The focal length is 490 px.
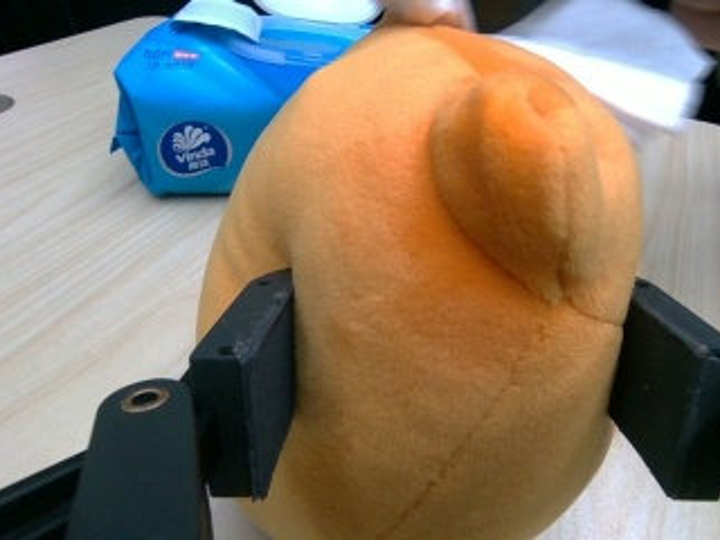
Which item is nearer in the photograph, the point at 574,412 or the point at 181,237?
the point at 574,412

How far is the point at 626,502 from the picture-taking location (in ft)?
0.485

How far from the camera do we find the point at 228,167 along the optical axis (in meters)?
0.260

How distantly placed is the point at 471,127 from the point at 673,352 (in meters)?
0.043

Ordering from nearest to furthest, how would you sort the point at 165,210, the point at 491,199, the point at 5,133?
1. the point at 491,199
2. the point at 165,210
3. the point at 5,133

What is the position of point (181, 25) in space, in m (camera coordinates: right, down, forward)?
(-0.093, -0.128, 0.264)

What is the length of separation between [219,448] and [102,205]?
24.6 cm

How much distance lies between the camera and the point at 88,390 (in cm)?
18.5

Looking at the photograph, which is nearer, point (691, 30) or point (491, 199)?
point (491, 199)

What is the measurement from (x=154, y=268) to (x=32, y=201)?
0.098m

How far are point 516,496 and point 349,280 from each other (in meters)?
0.042

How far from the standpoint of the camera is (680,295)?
0.218 m

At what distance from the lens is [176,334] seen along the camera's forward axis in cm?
20.5

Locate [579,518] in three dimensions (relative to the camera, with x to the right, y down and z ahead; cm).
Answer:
(6.8, 7.7, 14.5)

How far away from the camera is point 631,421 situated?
0.252 feet

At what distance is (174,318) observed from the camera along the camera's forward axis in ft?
0.693

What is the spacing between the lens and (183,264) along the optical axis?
0.238m

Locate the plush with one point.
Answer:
[433,293]
